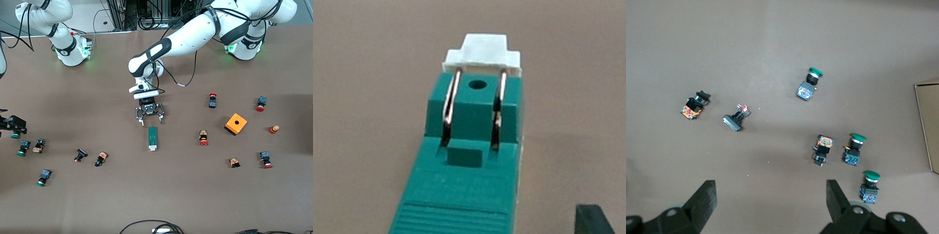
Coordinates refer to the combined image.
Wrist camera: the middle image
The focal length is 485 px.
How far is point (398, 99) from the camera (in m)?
0.31
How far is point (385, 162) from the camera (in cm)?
25.4
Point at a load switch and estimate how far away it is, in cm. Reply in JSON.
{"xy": [455, 207], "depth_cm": 17.9}
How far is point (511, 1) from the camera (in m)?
0.48
